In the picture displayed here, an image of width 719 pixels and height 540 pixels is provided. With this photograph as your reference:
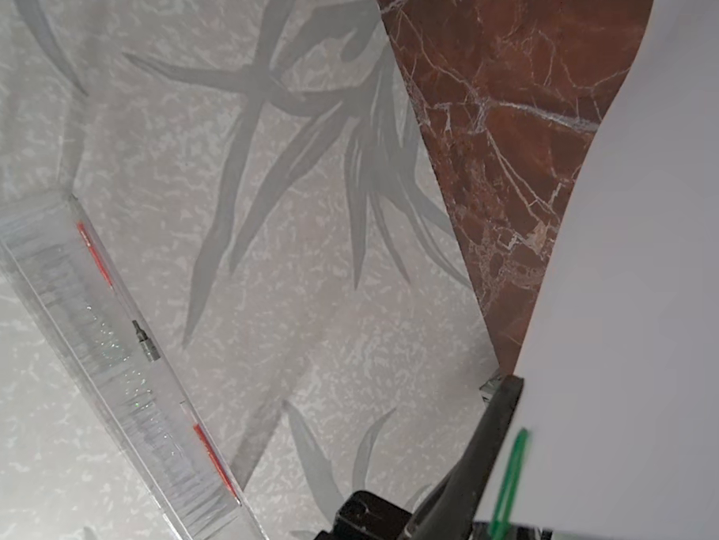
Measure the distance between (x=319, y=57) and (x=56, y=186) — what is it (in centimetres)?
28.0

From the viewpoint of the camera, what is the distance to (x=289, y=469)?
2.071 feet

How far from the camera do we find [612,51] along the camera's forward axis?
347 mm

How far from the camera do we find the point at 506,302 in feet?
1.894

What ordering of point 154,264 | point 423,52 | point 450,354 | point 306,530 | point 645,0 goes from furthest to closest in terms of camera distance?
1. point 450,354
2. point 306,530
3. point 154,264
4. point 423,52
5. point 645,0

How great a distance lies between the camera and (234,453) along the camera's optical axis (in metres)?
0.603

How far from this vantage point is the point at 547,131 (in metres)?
0.422

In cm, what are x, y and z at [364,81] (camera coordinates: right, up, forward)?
(0.9, 19.0, 62.4)

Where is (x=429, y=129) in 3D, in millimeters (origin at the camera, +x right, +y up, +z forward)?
(74, 130, 560)

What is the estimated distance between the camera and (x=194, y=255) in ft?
1.861

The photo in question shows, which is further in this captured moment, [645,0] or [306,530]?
[306,530]

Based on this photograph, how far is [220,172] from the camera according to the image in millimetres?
571

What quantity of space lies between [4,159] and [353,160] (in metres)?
0.324

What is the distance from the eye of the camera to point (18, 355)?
511 mm

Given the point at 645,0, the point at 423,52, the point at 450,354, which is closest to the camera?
the point at 645,0

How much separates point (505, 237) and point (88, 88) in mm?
399

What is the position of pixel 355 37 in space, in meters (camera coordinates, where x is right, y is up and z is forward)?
(-0.001, 0.229, 0.615)

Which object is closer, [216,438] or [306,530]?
[216,438]

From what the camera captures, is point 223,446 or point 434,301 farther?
point 434,301

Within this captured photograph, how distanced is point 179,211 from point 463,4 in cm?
31.8

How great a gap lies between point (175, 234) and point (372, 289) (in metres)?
0.226

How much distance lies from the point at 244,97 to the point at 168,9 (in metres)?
0.091

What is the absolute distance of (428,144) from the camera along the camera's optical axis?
0.575 metres
